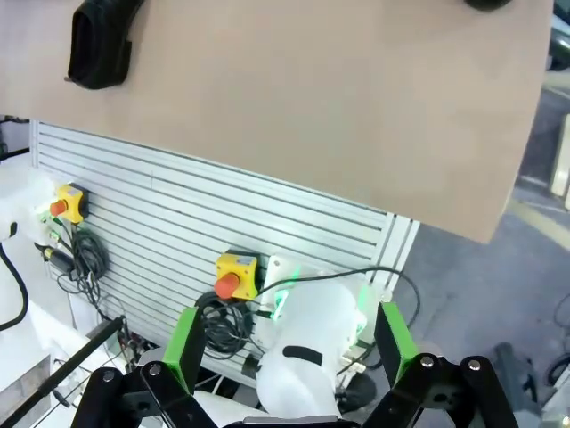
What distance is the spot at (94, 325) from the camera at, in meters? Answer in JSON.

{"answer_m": 0.979}

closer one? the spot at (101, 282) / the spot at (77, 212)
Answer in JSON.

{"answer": "spot at (77, 212)"}

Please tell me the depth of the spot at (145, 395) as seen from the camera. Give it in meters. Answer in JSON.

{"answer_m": 0.090}

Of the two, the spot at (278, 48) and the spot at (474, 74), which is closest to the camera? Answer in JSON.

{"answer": "spot at (474, 74)"}

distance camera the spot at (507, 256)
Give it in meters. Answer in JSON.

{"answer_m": 1.183}

